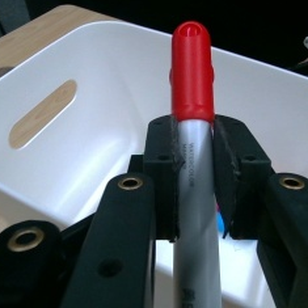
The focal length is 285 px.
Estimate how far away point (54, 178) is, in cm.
26.9
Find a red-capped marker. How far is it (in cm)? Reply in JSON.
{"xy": [192, 78], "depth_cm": 12.2}
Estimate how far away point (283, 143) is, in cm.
26.4
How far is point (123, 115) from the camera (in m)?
0.320
